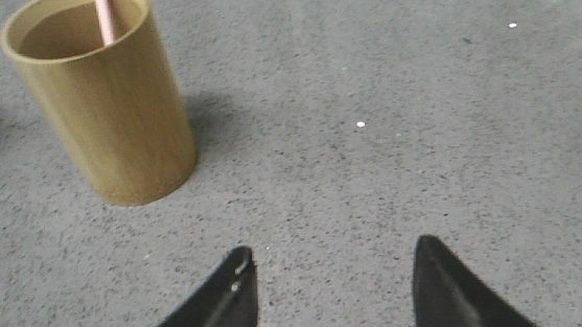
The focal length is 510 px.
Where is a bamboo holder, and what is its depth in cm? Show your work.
Location: (110, 99)
Endpoints: (53, 126), (166, 57)
Apparent size = √((166 - 53)² + (126 - 57)²) = 132 px
Actual size ≈ 7.6 cm
Depth = focal length × actual size / apparent size = 510 × 7.6 / 132 = 29.4 cm
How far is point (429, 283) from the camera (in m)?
0.096
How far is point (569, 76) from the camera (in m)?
0.447
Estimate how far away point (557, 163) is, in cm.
38.0
